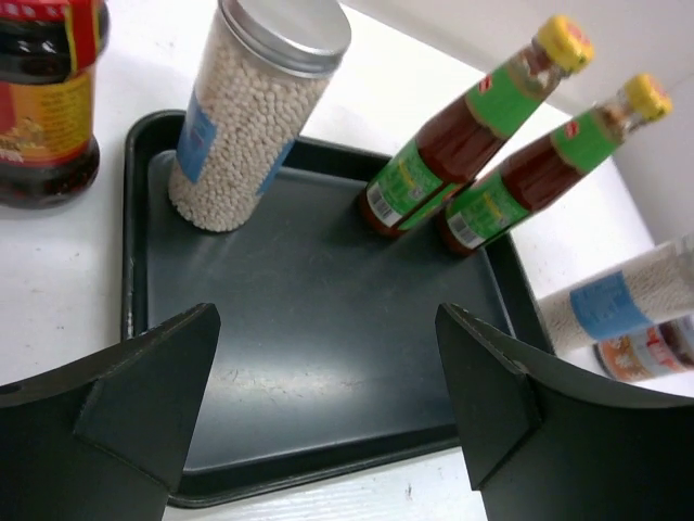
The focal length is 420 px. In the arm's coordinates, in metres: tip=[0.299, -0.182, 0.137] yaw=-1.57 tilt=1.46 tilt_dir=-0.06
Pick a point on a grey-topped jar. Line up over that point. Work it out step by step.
Grey-topped jar: pixel (273, 51)
Where the gripper would land: (223, 396)
Error right in the picture: about -0.038 m, ignoring height (the point only appears right of the landing spot because of the viewpoint)
Error up in the picture: about 0.098 m
Picture right, in the arm's axes = (cos(yaw), sin(yaw)) = (cos(-1.57), sin(-1.57)) = (0.001, -1.000)
Picture up, in the arm's axes = (-sin(yaw), cos(yaw)) = (1.000, 0.001)
Move = error right * picture right + error up * picture up = -0.038 * (0.001, -1.000) + 0.098 * (1.000, 0.001) = (0.098, 0.038) m
New position = tip + move = (0.299, -0.182) + (0.098, 0.038) = (0.397, -0.144) m
Length of the move = sqrt(0.098^2 + 0.038^2) = 0.105 m
Lined up already (within 0.02 m)? 0.105 >= 0.02, so no
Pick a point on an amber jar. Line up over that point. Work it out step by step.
Amber jar: pixel (51, 40)
Where the gripper would land: (223, 396)
Error right in the picture: about -0.111 m
Error up in the picture: about 0.082 m
Picture right, in the arm's axes = (cos(yaw), sin(yaw)) = (cos(-1.57), sin(-1.57)) = (0.001, -1.000)
Picture up, in the arm's axes = (-sin(yaw), cos(yaw)) = (1.000, 0.001)
Move = error right * picture right + error up * picture up = -0.111 * (0.001, -1.000) + 0.082 * (1.000, 0.001) = (0.082, 0.111) m
New position = tip + move = (0.299, -0.182) + (0.082, 0.111) = (0.381, -0.071) m
Length of the move = sqrt(0.082^2 + 0.111^2) = 0.138 m
Lined up already (within 0.02 m)? 0.138 >= 0.02, so no
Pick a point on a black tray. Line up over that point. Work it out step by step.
Black tray: pixel (326, 388)
Where the gripper would land: (223, 396)
Error right in the picture: about 0.066 m
Error up in the picture: about 0.014 m
Picture right, in the arm's axes = (cos(yaw), sin(yaw)) = (cos(-1.57), sin(-1.57)) = (0.001, -1.000)
Picture up, in the arm's axes = (-sin(yaw), cos(yaw)) = (1.000, 0.001)
Move = error right * picture right + error up * picture up = 0.066 * (0.001, -1.000) + 0.014 * (1.000, 0.001) = (0.014, -0.066) m
New position = tip + move = (0.299, -0.182) + (0.014, -0.066) = (0.313, -0.248) m
Length of the move = sqrt(0.014^2 + (-0.066)^2) = 0.067 m
Lined up already (within 0.02 m)? 0.067 >= 0.02, so no
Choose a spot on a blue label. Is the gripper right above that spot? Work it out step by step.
Blue label: pixel (605, 309)
Where the gripper would land: (223, 396)
Error right in the picture: about 0.297 m
Error up in the picture: about 0.096 m
Picture right, in the arm's axes = (cos(yaw), sin(yaw)) = (cos(-1.57), sin(-1.57)) = (0.001, -1.000)
Picture up, in the arm's axes = (-sin(yaw), cos(yaw)) = (1.000, 0.001)
Move = error right * picture right + error up * picture up = 0.297 * (0.001, -1.000) + 0.096 * (1.000, 0.001) = (0.096, -0.297) m
New position = tip + move = (0.299, -0.182) + (0.096, -0.297) = (0.395, -0.479) m
Length of the move = sqrt(0.096^2 + (-0.297)^2) = 0.312 m
Lined up (within 0.02 m)? 0.312 >= 0.02, so no
